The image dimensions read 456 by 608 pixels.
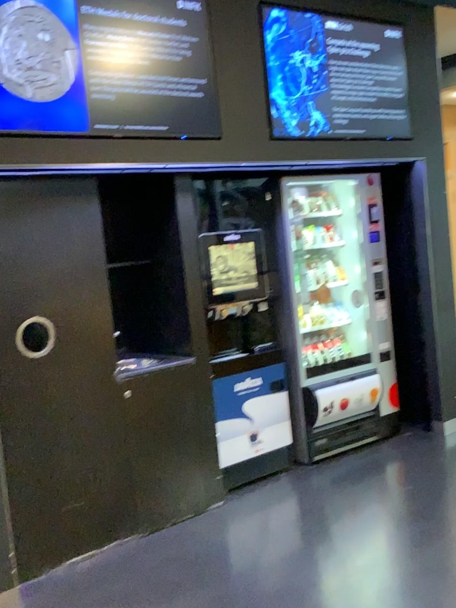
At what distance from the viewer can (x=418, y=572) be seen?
3.26 meters

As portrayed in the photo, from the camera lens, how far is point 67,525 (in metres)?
3.72

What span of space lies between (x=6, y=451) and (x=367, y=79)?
3061mm

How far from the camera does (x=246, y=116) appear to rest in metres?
4.15

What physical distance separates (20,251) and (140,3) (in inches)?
52.8

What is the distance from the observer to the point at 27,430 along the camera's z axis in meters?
3.59

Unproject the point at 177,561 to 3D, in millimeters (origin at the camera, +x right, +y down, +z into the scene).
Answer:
(-235, 1202, 3635)

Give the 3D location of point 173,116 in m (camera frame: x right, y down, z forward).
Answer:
(-0.27, -0.94, 3.87)

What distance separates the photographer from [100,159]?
3.59 metres

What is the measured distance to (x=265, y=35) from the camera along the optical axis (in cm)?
426

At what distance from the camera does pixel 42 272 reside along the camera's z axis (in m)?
3.64

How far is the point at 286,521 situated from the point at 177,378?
93 centimetres

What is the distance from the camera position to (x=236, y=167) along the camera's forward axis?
13.6 ft

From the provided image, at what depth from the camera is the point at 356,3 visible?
4.66m

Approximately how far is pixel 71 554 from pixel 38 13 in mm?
2494

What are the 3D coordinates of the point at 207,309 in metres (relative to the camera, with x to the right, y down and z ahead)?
(-0.12, 0.03, 4.32)

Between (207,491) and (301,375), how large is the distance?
1.05m
